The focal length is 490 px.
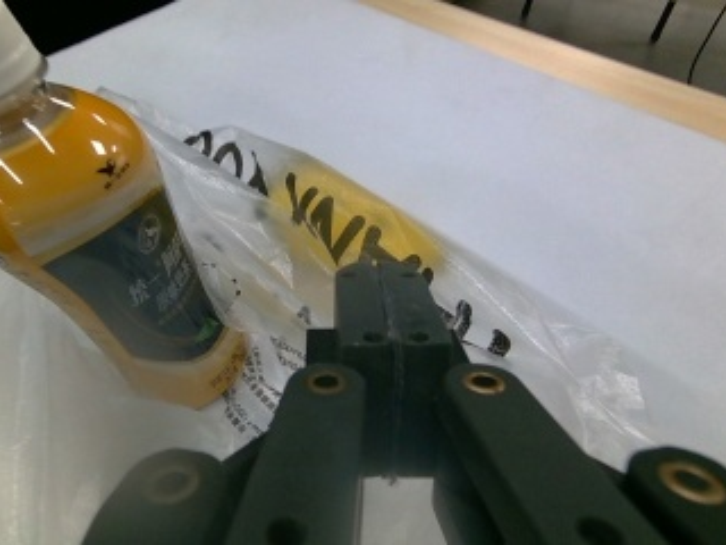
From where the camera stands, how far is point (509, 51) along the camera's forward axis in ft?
1.278

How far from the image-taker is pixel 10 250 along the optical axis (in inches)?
4.98

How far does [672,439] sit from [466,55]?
11.66 inches

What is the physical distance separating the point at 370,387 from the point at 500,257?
193 millimetres

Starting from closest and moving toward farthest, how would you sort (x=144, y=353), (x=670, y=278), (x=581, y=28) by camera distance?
1. (x=144, y=353)
2. (x=670, y=278)
3. (x=581, y=28)

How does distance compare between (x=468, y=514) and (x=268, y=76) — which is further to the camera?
(x=268, y=76)

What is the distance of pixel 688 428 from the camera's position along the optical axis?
19.8 centimetres

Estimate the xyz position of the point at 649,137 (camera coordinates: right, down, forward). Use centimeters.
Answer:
(16.9, -8.0, 30.2)

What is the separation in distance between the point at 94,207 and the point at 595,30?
1.754 metres

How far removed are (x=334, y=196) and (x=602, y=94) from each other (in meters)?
0.238

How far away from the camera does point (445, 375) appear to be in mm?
74

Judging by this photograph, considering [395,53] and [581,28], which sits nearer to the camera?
[395,53]

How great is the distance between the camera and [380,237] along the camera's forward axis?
184mm

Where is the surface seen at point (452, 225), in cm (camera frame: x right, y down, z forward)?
(4.9, -2.6, 27.5)

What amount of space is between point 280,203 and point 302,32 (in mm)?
279

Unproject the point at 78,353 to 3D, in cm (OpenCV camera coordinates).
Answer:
(-14.2, 4.0, 23.6)

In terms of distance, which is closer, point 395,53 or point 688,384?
point 688,384

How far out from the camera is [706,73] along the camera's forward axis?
4.284 feet

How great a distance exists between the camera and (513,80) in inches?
13.90

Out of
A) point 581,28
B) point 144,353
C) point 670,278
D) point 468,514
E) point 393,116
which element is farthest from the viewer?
point 581,28

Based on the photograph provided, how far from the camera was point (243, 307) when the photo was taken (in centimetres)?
24.0

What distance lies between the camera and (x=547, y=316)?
234 millimetres

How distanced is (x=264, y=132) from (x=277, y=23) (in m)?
0.167
